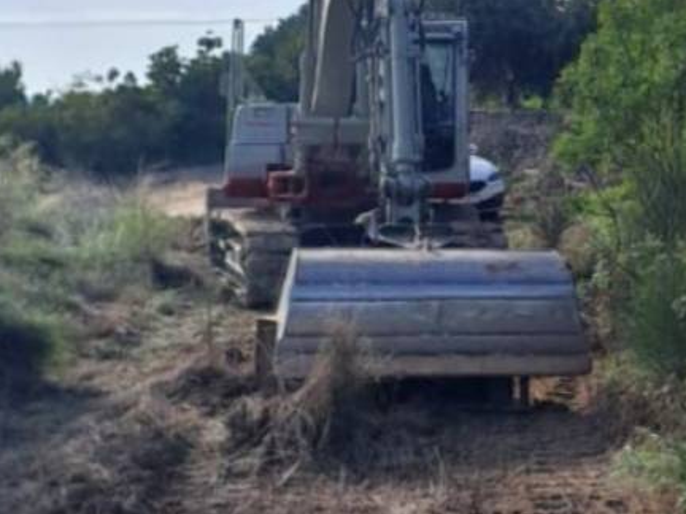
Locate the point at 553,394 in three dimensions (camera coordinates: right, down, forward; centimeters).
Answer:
(149, 97, 1251)

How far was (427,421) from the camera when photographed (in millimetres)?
11432

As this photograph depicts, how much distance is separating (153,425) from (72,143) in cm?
2658

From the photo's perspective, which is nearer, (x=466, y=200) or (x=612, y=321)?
(x=612, y=321)

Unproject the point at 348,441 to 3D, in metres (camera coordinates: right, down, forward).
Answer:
(0.04, 1.12, 10.82)

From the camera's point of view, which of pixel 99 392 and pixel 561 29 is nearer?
pixel 99 392

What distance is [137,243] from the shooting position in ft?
66.4

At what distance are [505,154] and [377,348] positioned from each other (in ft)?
62.4

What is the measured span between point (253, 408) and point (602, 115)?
17.6ft

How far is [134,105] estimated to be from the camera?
39.5 m

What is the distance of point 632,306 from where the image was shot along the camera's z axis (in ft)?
36.3

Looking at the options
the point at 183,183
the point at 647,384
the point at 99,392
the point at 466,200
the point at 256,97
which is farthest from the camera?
the point at 183,183

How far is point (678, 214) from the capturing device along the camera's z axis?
11915mm

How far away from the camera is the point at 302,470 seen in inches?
409

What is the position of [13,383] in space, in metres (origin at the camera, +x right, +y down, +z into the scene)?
(-2.38, 0.91, 12.92)

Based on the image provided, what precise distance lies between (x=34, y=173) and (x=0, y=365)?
42.3 feet

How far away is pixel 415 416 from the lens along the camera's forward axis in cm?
1148

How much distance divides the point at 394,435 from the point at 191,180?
83.5ft

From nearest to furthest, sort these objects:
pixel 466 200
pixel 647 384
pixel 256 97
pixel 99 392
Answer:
1. pixel 647 384
2. pixel 99 392
3. pixel 466 200
4. pixel 256 97

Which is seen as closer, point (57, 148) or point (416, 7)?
point (416, 7)

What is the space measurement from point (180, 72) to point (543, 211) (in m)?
23.8

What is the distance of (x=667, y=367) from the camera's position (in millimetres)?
10335

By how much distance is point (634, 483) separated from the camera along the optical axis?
9.51m
